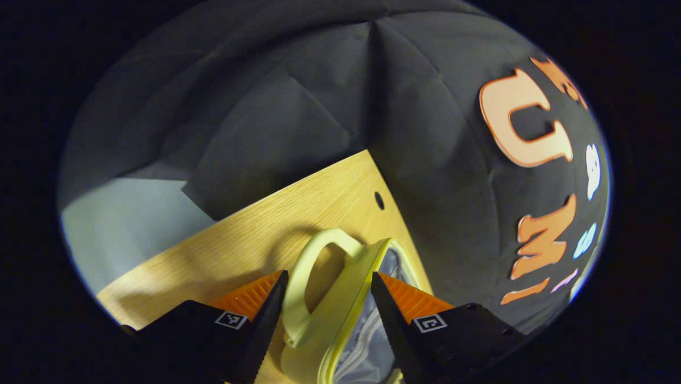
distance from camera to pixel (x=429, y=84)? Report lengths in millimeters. 423 millimeters
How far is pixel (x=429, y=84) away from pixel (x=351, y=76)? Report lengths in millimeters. 250 millimeters
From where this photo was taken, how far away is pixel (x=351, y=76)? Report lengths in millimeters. 496 millimeters
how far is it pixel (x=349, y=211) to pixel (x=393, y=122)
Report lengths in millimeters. 385 millimeters
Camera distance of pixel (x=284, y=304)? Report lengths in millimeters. 106 millimeters
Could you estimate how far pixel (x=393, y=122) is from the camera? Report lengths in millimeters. 544 millimeters
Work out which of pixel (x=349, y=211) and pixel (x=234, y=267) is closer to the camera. pixel (x=234, y=267)
